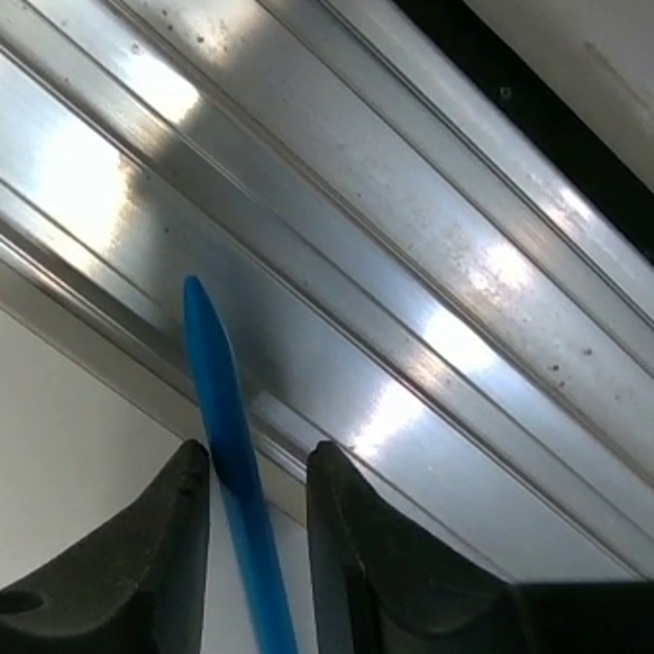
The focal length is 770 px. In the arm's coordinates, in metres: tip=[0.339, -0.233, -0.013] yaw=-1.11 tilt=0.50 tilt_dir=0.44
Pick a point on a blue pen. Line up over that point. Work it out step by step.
Blue pen: at (212, 365)
Going straight down, the gripper lands at: (257, 460)
Gap right in the image ≈ -0.008 m
Gap up in the image ≈ 0.020 m
Image right, in the arm's axes = (cos(yaw), sin(yaw)) = (cos(-1.11), sin(-1.11)) = (0.445, -0.896)
Image up, in the arm's axes = (-sin(yaw), cos(yaw)) = (0.896, 0.445)
Move = gap right · image right + gap up · image up = -0.008 · (0.445, -0.896) + 0.020 · (0.896, 0.445) = (0.014, 0.016) m
Target = tip + move = (0.339, -0.233) + (0.014, 0.016) = (0.353, -0.217) m
Length of the move = √(0.014² + 0.016²) = 0.021 m
Lined up before moving (within 0.02 m)? 0.021 ≥ 0.02, so no
